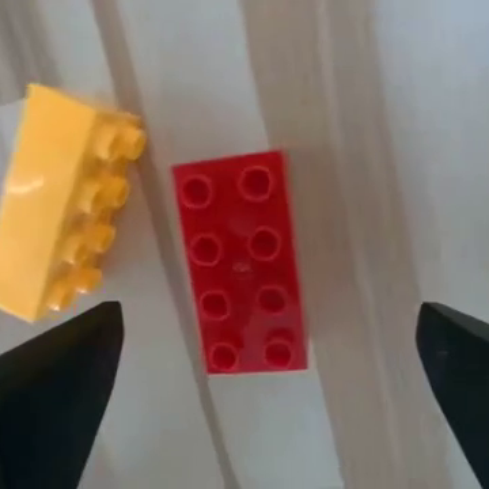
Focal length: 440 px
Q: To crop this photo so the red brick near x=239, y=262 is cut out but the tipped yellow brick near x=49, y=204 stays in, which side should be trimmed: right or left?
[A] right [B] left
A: [A] right
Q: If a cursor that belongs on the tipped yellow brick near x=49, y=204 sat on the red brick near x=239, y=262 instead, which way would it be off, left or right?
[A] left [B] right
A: [B] right
